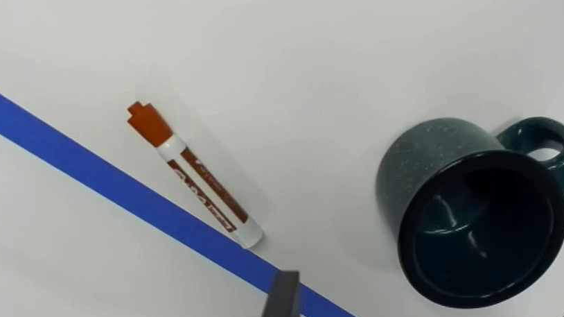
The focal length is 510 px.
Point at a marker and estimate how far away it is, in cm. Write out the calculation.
Position in the image: (202, 182)
Edge pixels: (132, 104), (257, 243)
Span in the image = sqrt((257 - 132)**2 + (243 - 104)**2) = 187 px
True span ~ 12.3 cm
Distance from the camera = focal length * true span / span in the image = 510 * 12.3 / 187 = 33.5 cm
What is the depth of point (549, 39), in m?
0.333
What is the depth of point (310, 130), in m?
0.341
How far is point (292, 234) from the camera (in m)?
0.377
